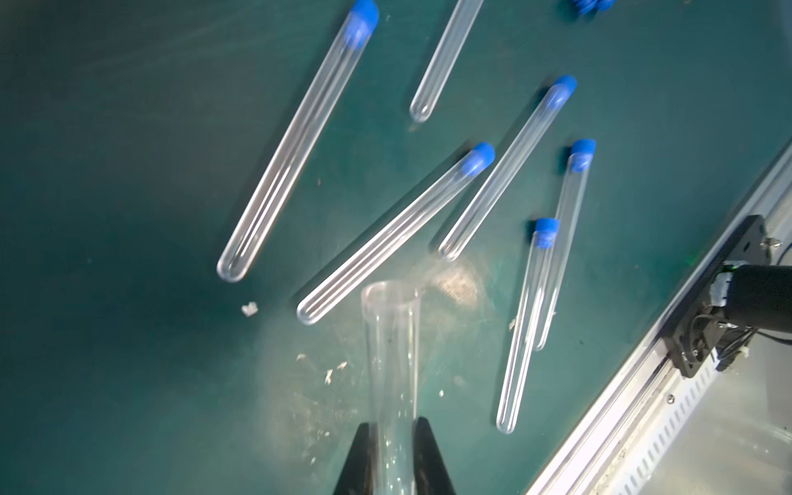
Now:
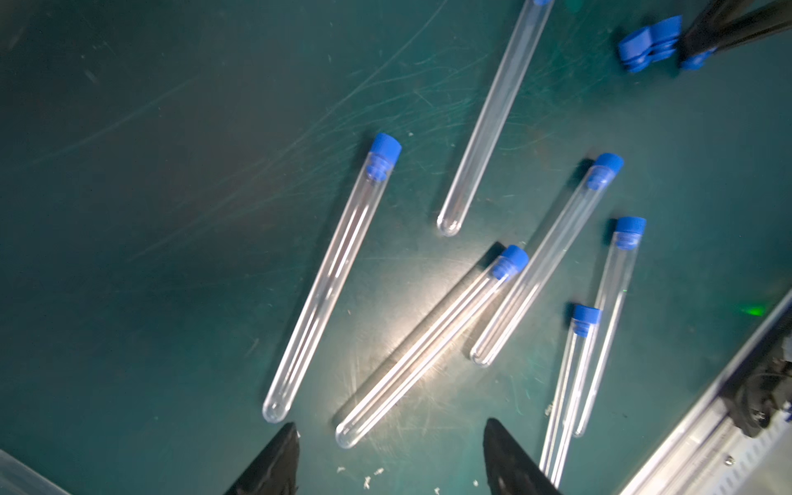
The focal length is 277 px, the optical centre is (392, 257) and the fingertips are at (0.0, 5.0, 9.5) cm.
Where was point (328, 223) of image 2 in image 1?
[302, 83]
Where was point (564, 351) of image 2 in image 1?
[526, 265]
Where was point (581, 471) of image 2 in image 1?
[542, 394]
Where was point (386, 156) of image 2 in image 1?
[365, 19]
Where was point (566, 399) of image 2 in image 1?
[527, 313]
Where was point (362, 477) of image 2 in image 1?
[324, 369]
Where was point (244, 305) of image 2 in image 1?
[208, 148]
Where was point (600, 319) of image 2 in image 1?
[558, 235]
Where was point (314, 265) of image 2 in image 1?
[283, 123]
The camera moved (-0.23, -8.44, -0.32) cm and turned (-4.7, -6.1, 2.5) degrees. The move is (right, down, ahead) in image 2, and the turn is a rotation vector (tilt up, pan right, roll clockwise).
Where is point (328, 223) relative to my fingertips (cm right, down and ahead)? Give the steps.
Same point in image 1: (302, 83)
Lens distortion: small
With the camera's turn undone = (302, 83) rotated by (4.7, 6.1, -2.5) degrees = (321, 59)
Parallax in y = 59 - 223 = -164 px
Pixels from centre = 59 - 257 = -198 px
Depth = (focal length · move down - pixels from centre · move ahead) / parallax = (277 · (-8.44) - (-198) · (-0.32)) / (-164) = (-2337.88 - 63.36) / (-164) = -2401.24 / (-164) = 14.6 cm
Right of the camera = (x - centre x) · depth / focal length = (328 - 392) · 14.6 / 277 = -3.4 cm
Down from the camera = (y - centre y) · depth / focal length = (223 - 257) · 14.6 / 277 = -1.8 cm
From the fingertips = (right, down, depth) - fingertips = (-3.4, -1.8, 14.6) - (0.0, 5.0, 9.5) = (-3.4, -6.8, 5.1) cm
If I closed now, would that point be between the fingertips? no
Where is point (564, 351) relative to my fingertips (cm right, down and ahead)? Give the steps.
Same point in image 1: (526, 265)
Lens distortion: small
With the camera's turn undone = (526, 265) rotated by (4.7, 6.1, -2.5) degrees = (565, 235)
Parallax in y = 235 - 351 = -116 px
Pixels from centre = 235 - 257 = -22 px
Depth = (focal length · move down - pixels from centre · move ahead) / parallax = (277 · (-8.44) - (-22) · (-0.32)) / (-116) = (-2337.88 - 7.04) / (-116) = -2344.92 / (-116) = 20.2 cm
Right of the camera ≈ 12.5 cm
Down from the camera ≈ 6.5 cm
From the fingertips = (right, down, depth) - fingertips = (12.5, 6.5, 20.2) - (0.0, 5.0, 9.5) = (12.5, 1.5, 10.7) cm
If I closed now, would that point be between the fingertips? no
